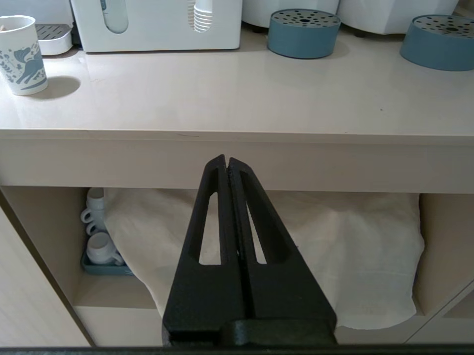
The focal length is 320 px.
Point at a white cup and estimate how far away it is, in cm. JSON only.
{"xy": [103, 254], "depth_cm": 75.5}
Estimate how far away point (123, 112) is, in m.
0.417
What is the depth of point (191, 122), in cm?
39.7
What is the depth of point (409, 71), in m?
0.501
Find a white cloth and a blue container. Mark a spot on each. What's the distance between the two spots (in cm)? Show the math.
White cloth: pixel (353, 230), depth ≈ 65.8 cm
Blue container: pixel (303, 28), depth ≈ 51.4 cm
Gap in the image plane ≈ 37.5 cm
Depth gap = 65.8 - 51.4 = 14.4 cm
Straight-line distance = √(gap in the image plane² + depth gap²) = √(37.5² + 14.4²) = 40.2 cm
